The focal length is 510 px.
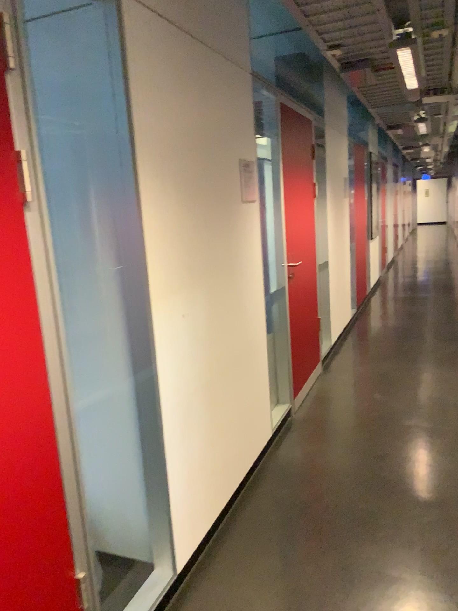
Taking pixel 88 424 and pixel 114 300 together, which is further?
pixel 88 424

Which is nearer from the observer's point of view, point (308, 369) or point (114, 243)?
point (114, 243)

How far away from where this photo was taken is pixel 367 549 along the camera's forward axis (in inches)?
84.1

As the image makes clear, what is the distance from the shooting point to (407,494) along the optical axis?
8.21ft

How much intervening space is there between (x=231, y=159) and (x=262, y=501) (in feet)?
5.62

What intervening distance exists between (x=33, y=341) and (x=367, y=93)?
156 inches

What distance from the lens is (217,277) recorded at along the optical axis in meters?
2.33

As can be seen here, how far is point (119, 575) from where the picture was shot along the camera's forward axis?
198 cm

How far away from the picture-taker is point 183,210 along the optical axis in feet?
6.62

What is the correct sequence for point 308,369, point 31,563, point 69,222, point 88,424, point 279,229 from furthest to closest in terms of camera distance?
point 308,369
point 279,229
point 88,424
point 69,222
point 31,563

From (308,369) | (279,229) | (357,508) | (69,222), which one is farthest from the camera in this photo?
(308,369)

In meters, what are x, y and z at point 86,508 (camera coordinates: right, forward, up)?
(-0.59, 2.10, -0.87)

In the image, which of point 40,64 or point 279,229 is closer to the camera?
point 40,64

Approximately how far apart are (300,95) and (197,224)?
7.36ft

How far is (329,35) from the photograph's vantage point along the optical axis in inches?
107

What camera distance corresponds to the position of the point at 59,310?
194 cm

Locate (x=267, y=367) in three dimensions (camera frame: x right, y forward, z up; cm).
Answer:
(23, 302, -41)

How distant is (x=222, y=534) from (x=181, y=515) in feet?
1.31

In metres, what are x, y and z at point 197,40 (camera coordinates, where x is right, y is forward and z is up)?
(-0.13, 2.13, 1.09)

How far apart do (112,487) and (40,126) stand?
142cm

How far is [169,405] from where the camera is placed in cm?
192

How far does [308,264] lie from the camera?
3.96 metres

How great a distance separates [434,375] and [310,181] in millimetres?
1903
